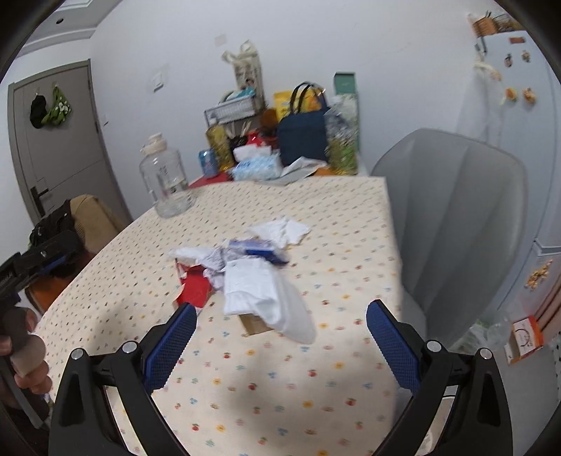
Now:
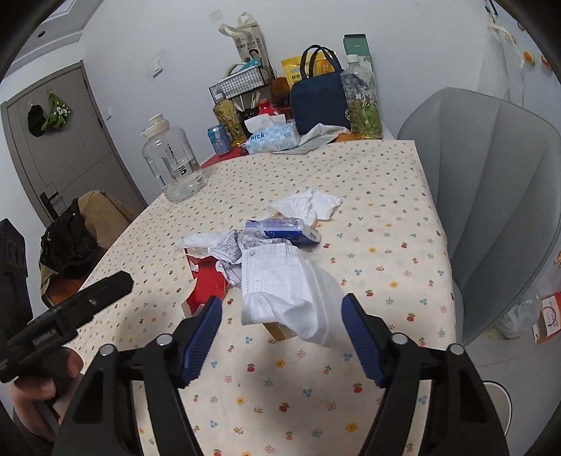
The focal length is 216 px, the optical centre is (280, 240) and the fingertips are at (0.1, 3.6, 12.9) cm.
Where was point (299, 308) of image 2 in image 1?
[267, 302]
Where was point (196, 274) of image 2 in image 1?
[184, 280]
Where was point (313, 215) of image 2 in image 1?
[285, 239]
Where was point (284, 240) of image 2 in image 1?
[259, 256]
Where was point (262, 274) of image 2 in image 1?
[240, 279]
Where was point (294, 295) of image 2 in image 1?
[264, 294]
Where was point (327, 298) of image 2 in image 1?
[289, 300]
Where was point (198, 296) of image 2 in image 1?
[185, 298]
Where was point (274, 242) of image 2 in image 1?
[251, 258]
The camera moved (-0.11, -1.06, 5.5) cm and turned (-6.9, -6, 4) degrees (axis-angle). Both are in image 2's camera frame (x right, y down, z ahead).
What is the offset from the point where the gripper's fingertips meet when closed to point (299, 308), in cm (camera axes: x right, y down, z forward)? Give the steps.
Same point in image 1: (267, 302)
Lens distortion: small
Without the rotation = (267, 302) rotated by (6.9, 6, -4) degrees = (293, 275)
Parallax in y = 275 - 308 = -33 px
Pixels from centre = 275 - 240 = 35 px
Depth = (focal length * move down - pixels from centre * move ahead) / parallax = (216 * (-1.06) - 35 * 5.5) / (-33) = (-228.96 - 192.5) / (-33) = -421.46 / (-33) = 12.8 cm
Right of the camera ~ 1.2 cm
Down from the camera ~ 4.2 cm
Offset = (right, down, depth) - fingertips = (1.2, 4.2, 12.8) - (0.1, 3.6, 12.9) = (1.1, 0.6, -0.1) cm
Between the fingers? yes
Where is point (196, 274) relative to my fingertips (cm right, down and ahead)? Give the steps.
Same point in image 1: (184, 280)
Lens distortion: too large to triangulate
Depth by eye ~ 25.5 cm
Right of the camera ~ -10.6 cm
Down from the camera ~ 4.2 cm
Offset = (right, down, depth) - fingertips = (-10.6, 4.2, 25.5) - (0.1, 3.6, 12.9) = (-10.7, 0.6, 12.6) cm
Between the fingers? no
